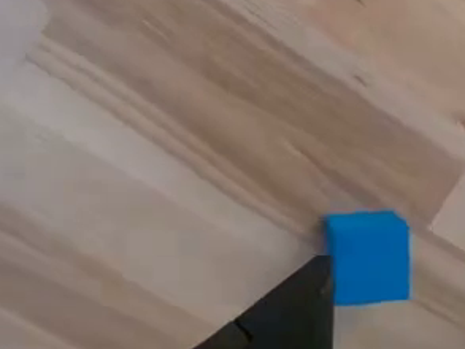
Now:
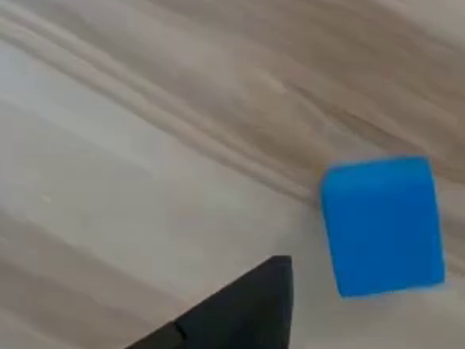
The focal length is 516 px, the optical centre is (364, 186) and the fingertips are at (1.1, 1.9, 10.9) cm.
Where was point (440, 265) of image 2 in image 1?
[407, 287]
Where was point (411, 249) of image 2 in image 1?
[391, 273]
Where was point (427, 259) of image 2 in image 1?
[401, 280]
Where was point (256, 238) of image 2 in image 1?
[258, 264]
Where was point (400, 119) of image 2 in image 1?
[376, 183]
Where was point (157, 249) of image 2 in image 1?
[172, 267]
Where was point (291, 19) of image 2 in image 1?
[308, 105]
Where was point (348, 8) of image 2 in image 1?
[349, 102]
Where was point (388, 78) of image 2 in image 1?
[371, 153]
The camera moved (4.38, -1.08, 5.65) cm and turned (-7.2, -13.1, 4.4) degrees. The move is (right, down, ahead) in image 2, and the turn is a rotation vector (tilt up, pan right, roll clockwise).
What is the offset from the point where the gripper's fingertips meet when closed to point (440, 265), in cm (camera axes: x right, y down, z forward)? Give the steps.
Match in image 1: (407, 287)
Lens distortion: small
With the camera's turn undone = (407, 287) rotated by (7.2, 13.1, -4.4) degrees = (534, 216)
Parallax in x = 534 - 440 = 94 px
Pixels from centre = 534 - 364 = 170 px
Depth = (focal length · move right - pixels from centre · move ahead) / parallax = (516 · 4.38 - 170 · 5.65) / 94 = (2260.08 - 960.5) / 94 = 1299.58 / 94 = 13.8 cm
Right of the camera = (x - centre x) · depth / focal length = (440 - 364) · 13.8 / 516 = 2.0 cm
Down from the camera = (y - centre y) · depth / focal length = (265 - 186) · 13.8 / 516 = 2.1 cm
From the fingertips = (right, down, depth) - fingertips = (2.0, 2.1, 13.8) - (1.1, 1.9, 10.9) = (0.9, 0.2, 2.9) cm
Would the fingertips close on that exact spot? no
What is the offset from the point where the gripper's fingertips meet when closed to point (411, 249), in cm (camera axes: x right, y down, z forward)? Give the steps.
Match in image 1: (391, 273)
Lens distortion: small
With the camera's turn undone = (391, 273) rotated by (7.2, 13.1, -4.4) degrees = (516, 202)
Parallax in x = 516 - 411 = 105 px
Pixels from centre = 516 - 364 = 152 px
Depth = (focal length · move right - pixels from centre · move ahead) / parallax = (516 · 4.38 - 152 · 5.65) / 105 = (2260.08 - 858.8) / 105 = 1401.28 / 105 = 13.3 cm
Right of the camera = (x - centre x) · depth / focal length = (411 - 364) · 13.3 / 516 = 1.2 cm
Down from the camera = (y - centre y) · depth / focal length = (249 - 186) · 13.3 / 516 = 1.6 cm
From the fingertips = (right, down, depth) - fingertips = (1.2, 1.6, 13.3) - (1.1, 1.9, 10.9) = (0.1, -0.3, 2.4) cm
Would the fingertips close on that exact spot? no
